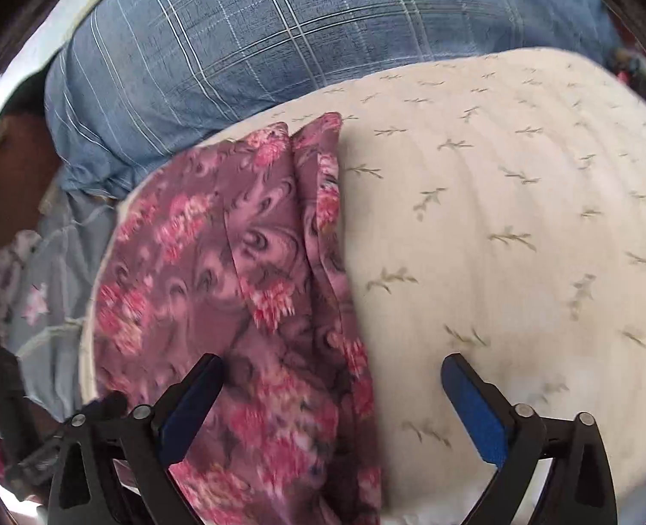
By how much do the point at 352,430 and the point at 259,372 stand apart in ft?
0.159

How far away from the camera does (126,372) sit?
0.129 metres

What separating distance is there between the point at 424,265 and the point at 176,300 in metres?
0.137

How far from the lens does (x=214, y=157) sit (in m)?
0.183

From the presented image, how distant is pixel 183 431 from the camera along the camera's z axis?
64mm

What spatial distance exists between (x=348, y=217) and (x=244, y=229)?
0.207 ft

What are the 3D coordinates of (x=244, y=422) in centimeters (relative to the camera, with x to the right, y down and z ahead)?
(-3.1, 6.3, 8.7)

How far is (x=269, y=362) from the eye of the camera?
95 mm

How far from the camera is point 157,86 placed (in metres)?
0.280

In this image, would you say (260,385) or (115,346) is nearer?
(260,385)

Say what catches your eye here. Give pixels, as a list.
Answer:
- blue plaid pillow (240, 49)

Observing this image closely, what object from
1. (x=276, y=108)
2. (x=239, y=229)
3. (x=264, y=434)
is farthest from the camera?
(x=276, y=108)

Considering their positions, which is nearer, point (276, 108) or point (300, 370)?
point (300, 370)

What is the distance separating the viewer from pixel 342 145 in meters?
0.197

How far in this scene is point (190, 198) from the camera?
0.172 metres

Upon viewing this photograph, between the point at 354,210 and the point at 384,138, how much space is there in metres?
0.073

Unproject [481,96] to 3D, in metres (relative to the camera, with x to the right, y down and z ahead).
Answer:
(0.140, -0.152, 0.171)

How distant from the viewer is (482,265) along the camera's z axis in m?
0.117
